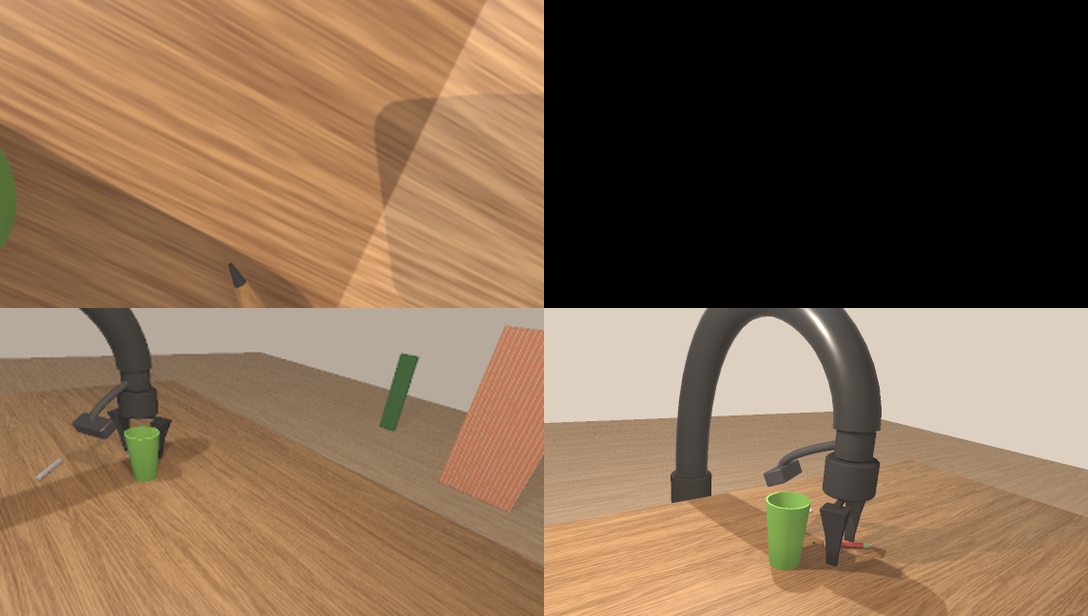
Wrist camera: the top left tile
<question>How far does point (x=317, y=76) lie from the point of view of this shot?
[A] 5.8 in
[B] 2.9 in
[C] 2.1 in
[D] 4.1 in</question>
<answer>D</answer>
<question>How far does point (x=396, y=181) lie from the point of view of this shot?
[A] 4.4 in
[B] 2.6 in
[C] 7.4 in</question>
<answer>A</answer>
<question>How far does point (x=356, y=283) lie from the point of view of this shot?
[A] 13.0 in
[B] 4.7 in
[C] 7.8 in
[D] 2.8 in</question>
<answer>B</answer>
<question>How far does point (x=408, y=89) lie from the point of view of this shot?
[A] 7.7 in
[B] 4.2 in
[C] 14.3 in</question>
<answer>B</answer>
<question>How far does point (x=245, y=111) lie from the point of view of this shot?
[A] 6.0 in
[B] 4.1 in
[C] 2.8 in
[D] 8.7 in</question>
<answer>B</answer>
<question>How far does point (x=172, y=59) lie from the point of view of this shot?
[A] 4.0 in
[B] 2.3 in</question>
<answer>A</answer>
